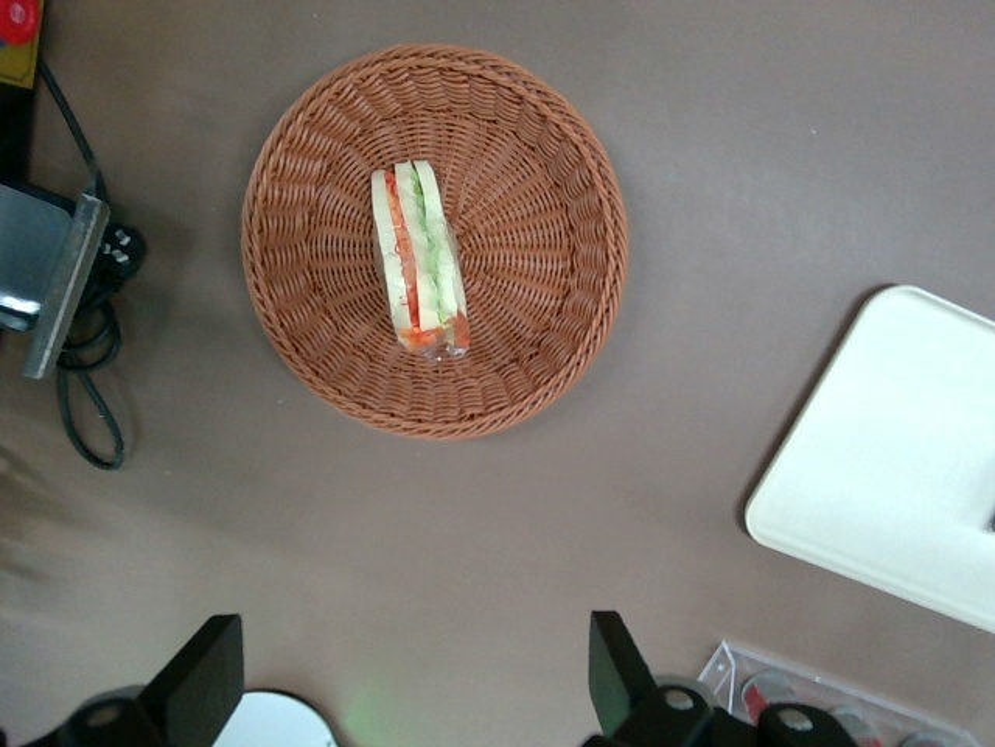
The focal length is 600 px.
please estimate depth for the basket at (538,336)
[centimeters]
51.7 centimeters.
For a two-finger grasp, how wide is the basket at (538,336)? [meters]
0.292 meters.
